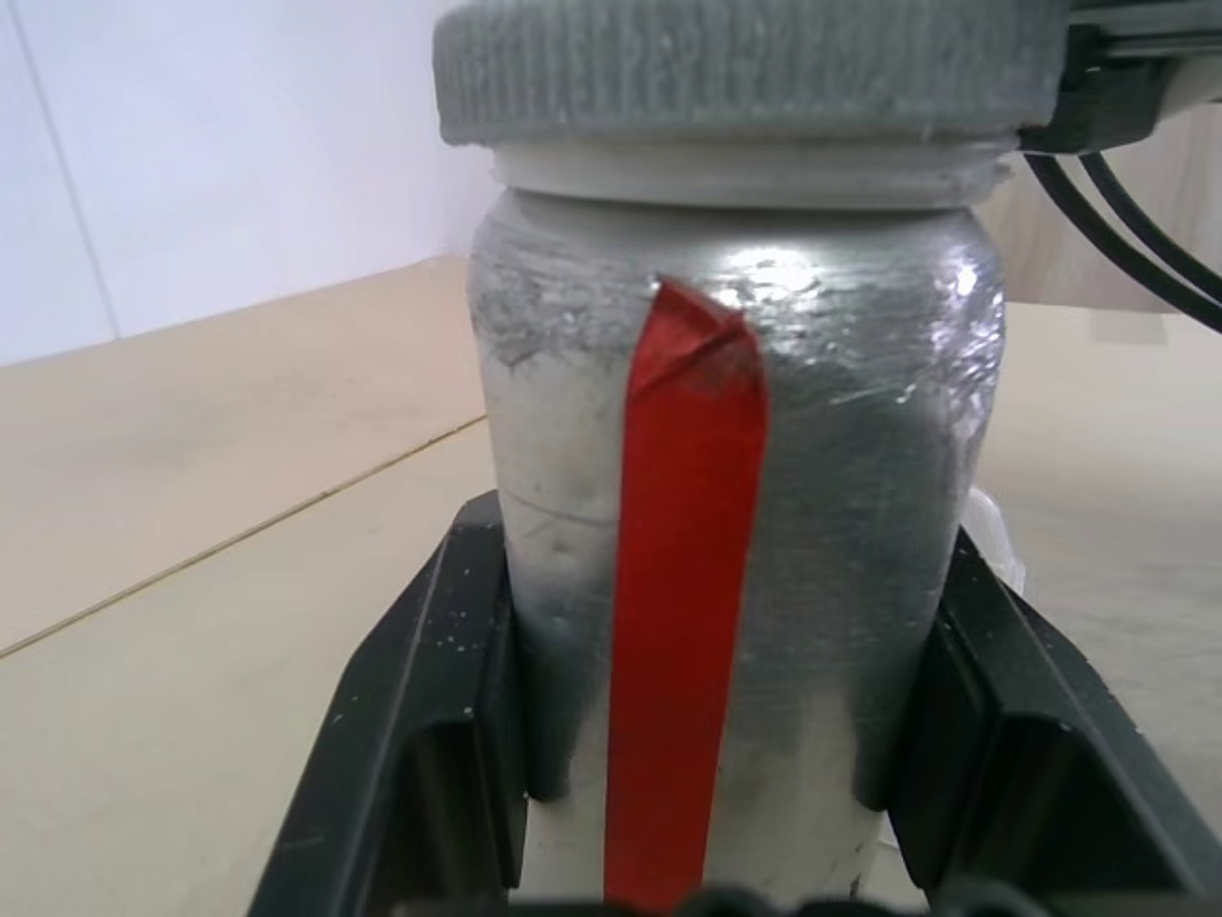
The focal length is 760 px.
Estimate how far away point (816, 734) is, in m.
0.065
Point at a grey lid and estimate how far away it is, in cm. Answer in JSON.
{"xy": [527, 67], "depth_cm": 5.6}
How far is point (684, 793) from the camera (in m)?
0.067
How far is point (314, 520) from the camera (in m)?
0.326
